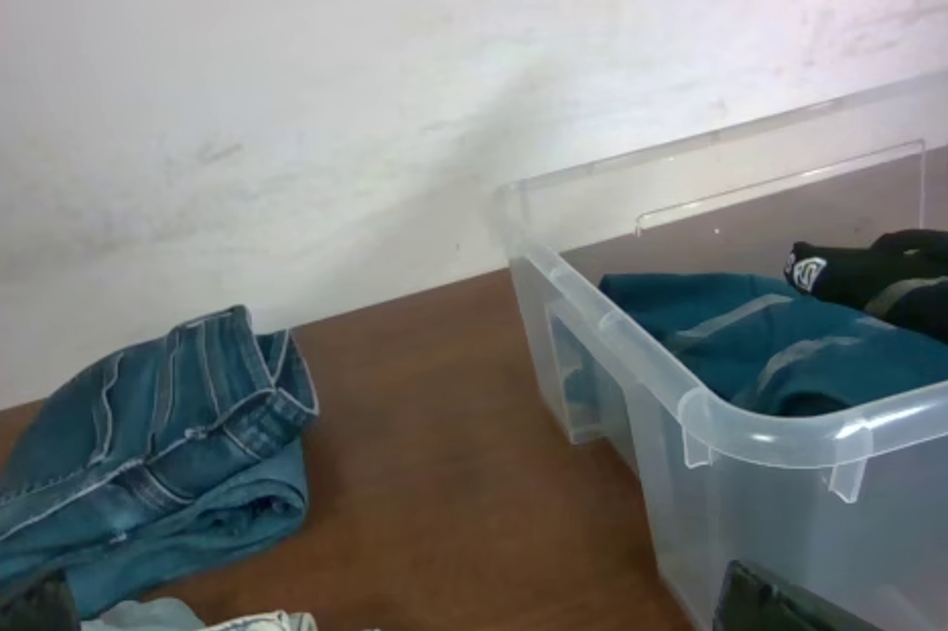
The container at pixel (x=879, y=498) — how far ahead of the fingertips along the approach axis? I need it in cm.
Around 7.8 cm forward.
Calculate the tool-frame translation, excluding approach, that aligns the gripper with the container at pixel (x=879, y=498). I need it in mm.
Shift 135 mm to the right and 41 mm down.
